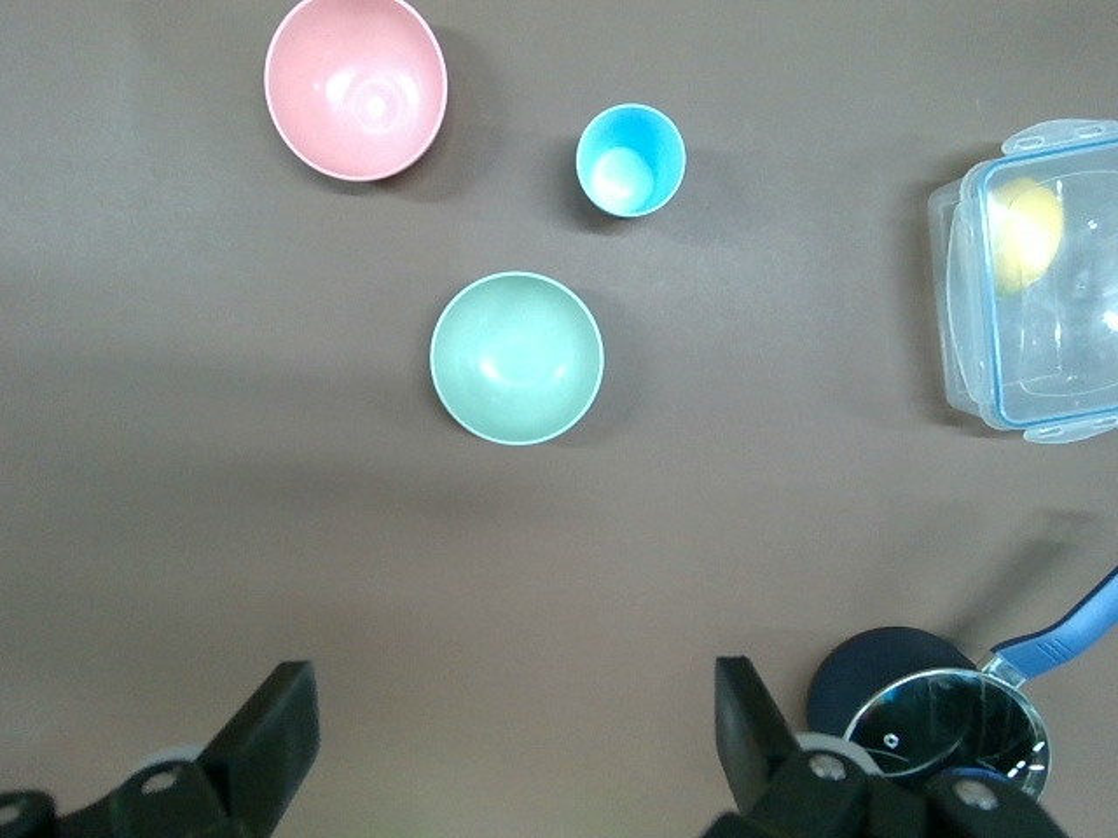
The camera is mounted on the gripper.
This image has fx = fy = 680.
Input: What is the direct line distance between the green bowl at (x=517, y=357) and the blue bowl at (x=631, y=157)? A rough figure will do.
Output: They're about 185 millimetres apart.
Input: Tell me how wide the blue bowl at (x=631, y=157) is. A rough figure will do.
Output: The blue bowl at (x=631, y=157): about 84 millimetres.
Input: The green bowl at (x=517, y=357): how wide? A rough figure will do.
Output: About 141 millimetres, judging by the image.
